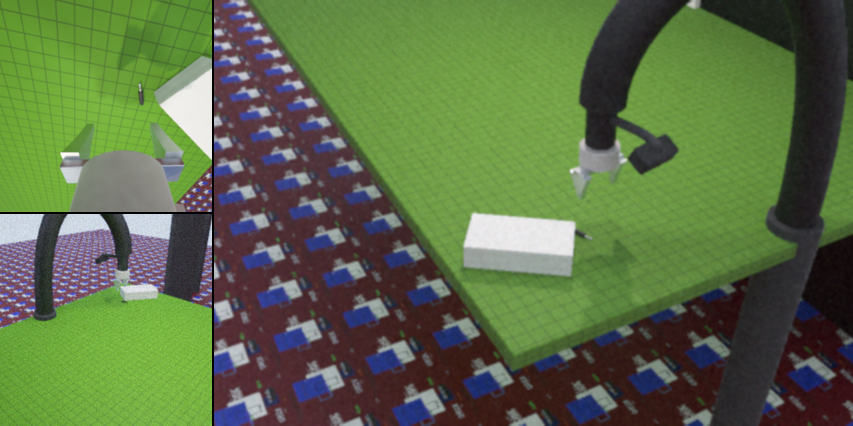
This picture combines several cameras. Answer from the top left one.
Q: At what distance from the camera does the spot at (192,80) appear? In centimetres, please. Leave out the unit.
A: 12.6
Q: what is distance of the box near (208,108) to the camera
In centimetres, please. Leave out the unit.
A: 13.9
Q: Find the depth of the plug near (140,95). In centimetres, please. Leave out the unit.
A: 18.0
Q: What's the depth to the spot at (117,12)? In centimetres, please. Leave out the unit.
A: 13.2
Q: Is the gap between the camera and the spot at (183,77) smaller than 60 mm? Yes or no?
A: No
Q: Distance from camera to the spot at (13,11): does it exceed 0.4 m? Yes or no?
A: No
